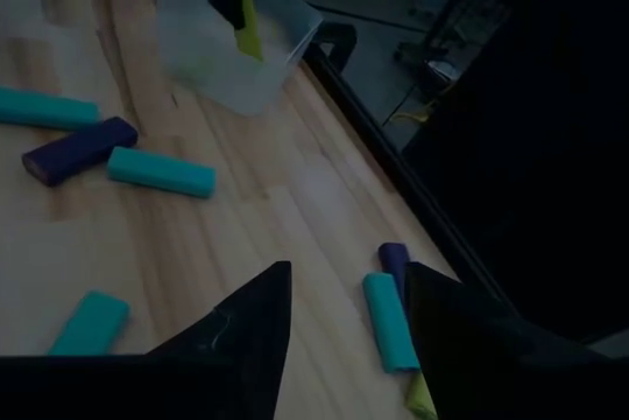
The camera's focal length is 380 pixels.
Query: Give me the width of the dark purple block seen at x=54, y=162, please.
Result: 2.6 cm
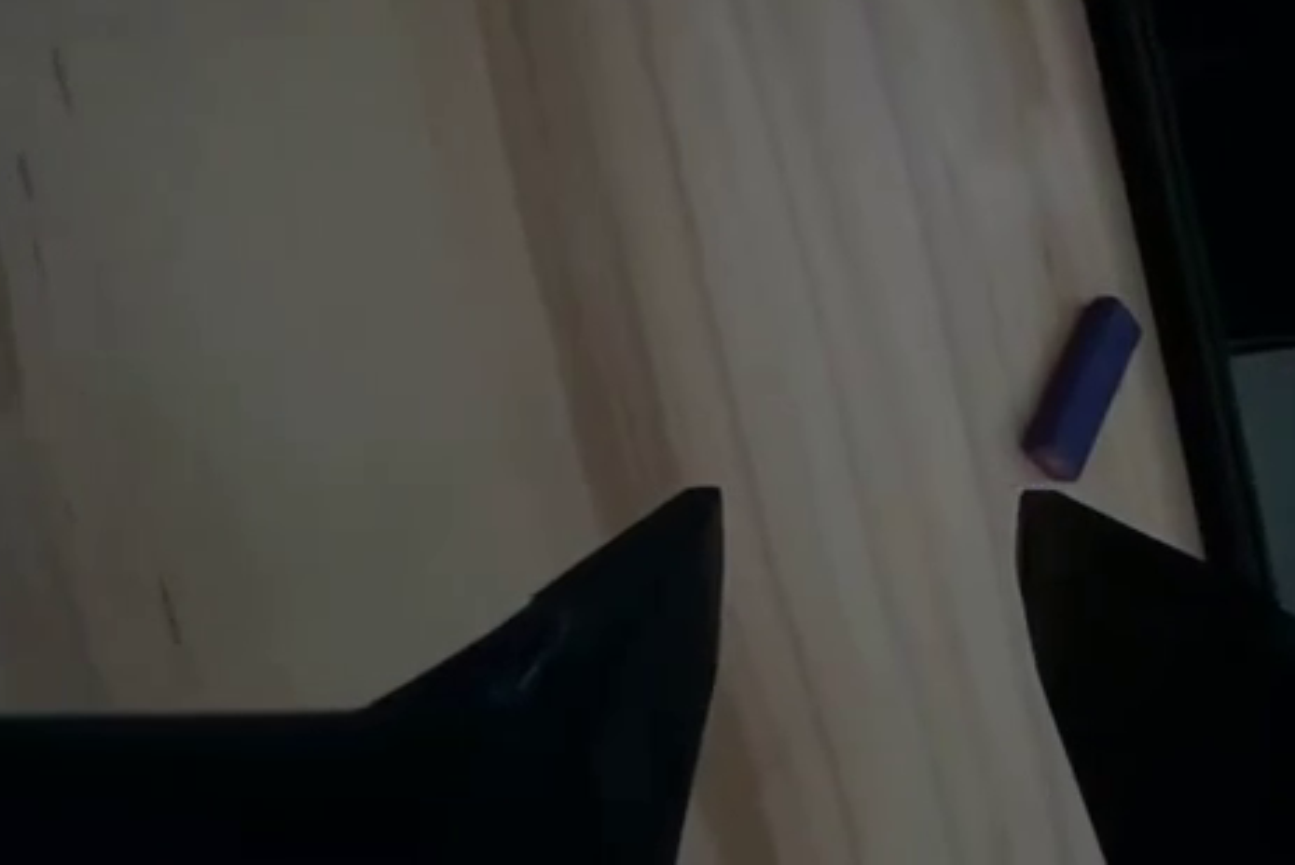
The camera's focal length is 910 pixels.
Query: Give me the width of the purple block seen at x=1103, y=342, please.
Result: 2.6 cm
